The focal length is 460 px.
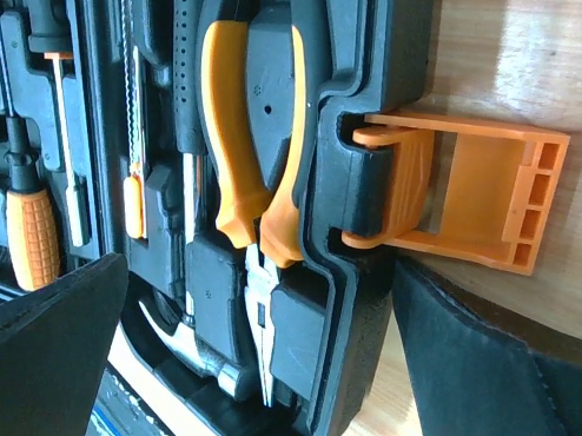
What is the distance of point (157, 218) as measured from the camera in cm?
18.0

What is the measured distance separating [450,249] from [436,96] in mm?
44

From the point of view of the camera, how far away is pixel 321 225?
12.2 cm

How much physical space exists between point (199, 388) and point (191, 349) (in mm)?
17

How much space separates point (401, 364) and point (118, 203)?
5.12 inches

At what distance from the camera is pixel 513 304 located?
130mm

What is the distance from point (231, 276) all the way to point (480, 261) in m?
0.083

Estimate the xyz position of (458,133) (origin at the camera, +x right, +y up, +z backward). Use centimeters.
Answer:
(4.2, 2.1, -11.6)

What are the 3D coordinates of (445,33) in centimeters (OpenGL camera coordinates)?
(4.2, 5.0, -12.4)

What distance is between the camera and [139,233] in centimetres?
19.1

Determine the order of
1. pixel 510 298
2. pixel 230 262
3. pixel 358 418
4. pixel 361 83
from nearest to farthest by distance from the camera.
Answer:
pixel 361 83
pixel 510 298
pixel 230 262
pixel 358 418

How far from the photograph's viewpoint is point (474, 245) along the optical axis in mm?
118

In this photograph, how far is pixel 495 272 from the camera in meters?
0.132

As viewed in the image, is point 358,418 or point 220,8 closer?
point 220,8

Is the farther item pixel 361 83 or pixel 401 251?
pixel 401 251

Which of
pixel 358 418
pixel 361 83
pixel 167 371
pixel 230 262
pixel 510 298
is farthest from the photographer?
pixel 167 371

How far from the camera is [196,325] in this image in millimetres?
191

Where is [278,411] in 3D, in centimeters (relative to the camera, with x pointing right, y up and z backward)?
(-0.5, -7.3, -17.5)

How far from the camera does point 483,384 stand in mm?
87

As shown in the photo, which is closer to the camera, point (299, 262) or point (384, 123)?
point (384, 123)

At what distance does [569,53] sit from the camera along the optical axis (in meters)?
0.106

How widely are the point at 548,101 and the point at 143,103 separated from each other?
0.435 feet
